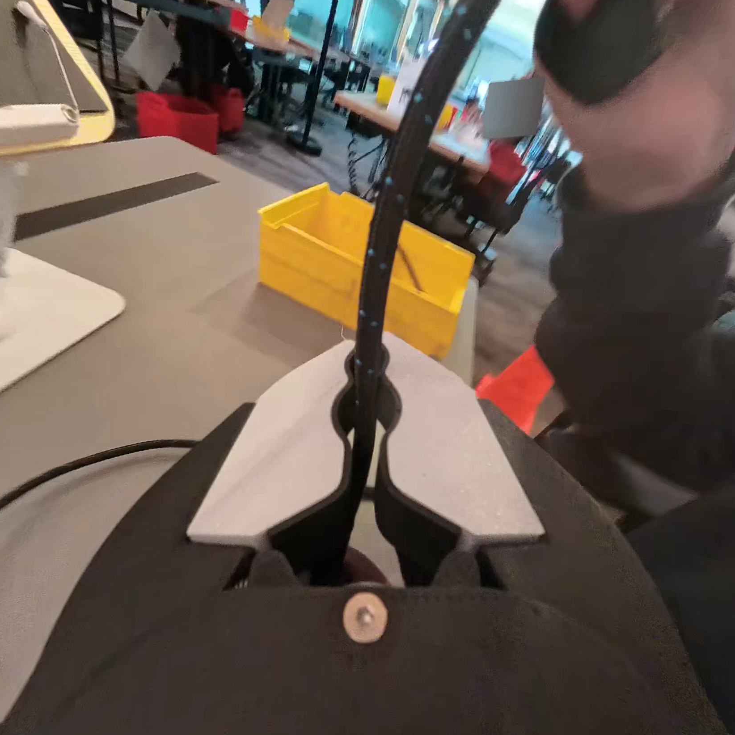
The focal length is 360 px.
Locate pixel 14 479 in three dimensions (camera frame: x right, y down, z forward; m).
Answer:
(-0.246, 0.078, 0.250)

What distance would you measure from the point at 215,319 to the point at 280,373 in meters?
0.109

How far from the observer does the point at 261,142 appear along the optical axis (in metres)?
3.322

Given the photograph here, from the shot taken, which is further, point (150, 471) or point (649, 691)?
point (150, 471)

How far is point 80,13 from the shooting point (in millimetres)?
2032

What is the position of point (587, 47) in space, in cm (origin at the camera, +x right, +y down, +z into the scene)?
(9.0, -13.1, 14.8)

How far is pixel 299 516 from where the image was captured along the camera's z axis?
2.59 inches

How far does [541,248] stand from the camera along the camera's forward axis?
4.124 meters

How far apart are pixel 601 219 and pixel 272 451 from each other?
0.814 ft

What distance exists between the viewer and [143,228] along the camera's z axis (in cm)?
51.2

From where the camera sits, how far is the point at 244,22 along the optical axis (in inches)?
102.52

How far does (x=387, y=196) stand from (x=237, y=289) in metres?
0.455

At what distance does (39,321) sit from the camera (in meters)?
0.342

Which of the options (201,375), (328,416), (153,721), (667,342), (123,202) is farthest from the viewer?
(123,202)

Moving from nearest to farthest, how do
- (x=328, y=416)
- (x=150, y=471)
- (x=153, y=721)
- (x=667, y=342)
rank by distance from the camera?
(x=153, y=721) → (x=328, y=416) → (x=667, y=342) → (x=150, y=471)

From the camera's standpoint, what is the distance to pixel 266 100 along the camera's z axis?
3609 millimetres

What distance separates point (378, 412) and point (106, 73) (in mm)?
4590

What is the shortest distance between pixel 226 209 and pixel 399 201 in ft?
2.194

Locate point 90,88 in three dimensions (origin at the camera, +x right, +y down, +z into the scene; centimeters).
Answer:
(-24.5, -24.5, 31.7)

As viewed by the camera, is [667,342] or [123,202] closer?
[667,342]

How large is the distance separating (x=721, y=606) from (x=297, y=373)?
12.73 inches

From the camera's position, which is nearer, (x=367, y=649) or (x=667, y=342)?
(x=367, y=649)

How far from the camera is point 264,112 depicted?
3.870 meters
